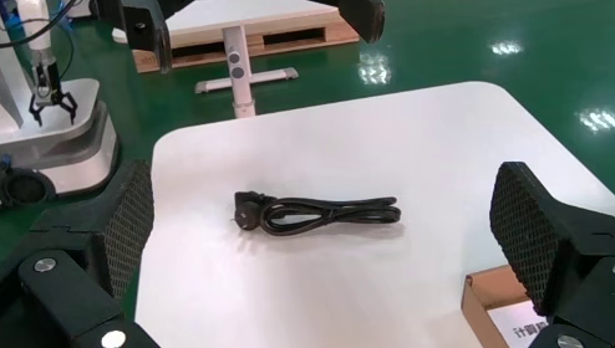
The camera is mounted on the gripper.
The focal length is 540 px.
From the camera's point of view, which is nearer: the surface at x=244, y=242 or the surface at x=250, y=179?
the surface at x=244, y=242
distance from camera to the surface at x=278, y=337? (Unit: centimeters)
54.4 cm
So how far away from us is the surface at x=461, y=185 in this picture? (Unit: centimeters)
73.4 cm
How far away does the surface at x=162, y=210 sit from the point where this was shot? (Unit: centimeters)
69.6 cm
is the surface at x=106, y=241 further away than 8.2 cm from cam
yes
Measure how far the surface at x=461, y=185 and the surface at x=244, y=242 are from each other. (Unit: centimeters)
30.0 cm
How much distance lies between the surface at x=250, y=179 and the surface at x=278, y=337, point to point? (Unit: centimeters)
25.8 cm
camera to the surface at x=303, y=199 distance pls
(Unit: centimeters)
68.1 cm
